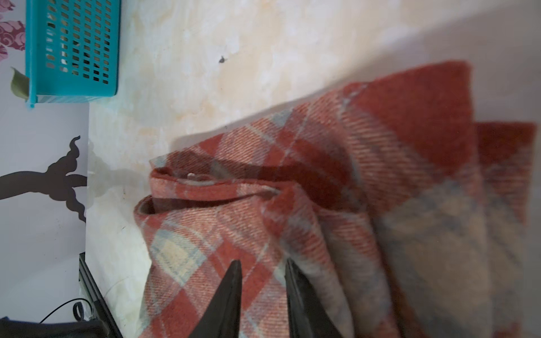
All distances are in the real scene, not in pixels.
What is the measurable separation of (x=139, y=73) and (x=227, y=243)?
31.2 centimetres

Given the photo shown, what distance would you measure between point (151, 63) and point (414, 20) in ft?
1.029

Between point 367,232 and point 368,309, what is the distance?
29 millimetres

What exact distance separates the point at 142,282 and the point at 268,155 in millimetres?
309

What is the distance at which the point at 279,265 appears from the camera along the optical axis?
109mm

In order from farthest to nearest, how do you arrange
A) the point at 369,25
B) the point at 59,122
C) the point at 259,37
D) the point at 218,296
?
the point at 59,122, the point at 259,37, the point at 369,25, the point at 218,296

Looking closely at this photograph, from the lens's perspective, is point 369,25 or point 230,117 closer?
point 369,25

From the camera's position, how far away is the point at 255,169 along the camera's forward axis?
137 millimetres

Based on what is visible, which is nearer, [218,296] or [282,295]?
[218,296]

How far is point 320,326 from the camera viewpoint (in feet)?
0.190

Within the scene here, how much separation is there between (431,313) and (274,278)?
0.234 ft

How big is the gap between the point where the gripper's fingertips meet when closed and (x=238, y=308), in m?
0.019

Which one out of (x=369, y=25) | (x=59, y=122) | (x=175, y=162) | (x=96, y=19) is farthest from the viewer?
(x=59, y=122)

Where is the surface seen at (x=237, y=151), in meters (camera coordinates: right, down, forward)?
(-0.021, -0.009, 0.147)

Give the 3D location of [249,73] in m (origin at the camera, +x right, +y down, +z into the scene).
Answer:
(-0.013, -0.071, 0.160)

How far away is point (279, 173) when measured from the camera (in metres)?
0.125

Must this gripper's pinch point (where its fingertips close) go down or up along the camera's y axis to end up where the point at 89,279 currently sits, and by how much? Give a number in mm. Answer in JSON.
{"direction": "down", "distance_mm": 239}

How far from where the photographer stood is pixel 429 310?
72 millimetres

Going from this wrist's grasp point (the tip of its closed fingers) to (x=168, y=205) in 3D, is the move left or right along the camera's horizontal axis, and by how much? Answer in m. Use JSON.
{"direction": "left", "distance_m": 0.082}

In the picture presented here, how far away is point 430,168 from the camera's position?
0.068m

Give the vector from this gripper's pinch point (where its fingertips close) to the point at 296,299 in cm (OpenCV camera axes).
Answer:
(1.1, -0.3, -2.4)

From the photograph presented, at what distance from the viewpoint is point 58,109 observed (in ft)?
1.680

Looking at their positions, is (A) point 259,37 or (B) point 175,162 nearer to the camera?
(A) point 259,37

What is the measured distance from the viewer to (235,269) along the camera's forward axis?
86mm

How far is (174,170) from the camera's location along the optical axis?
17.8 centimetres

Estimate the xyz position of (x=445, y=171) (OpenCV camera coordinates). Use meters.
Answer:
(0.063, 0.002, 0.066)

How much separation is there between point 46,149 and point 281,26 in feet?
2.313
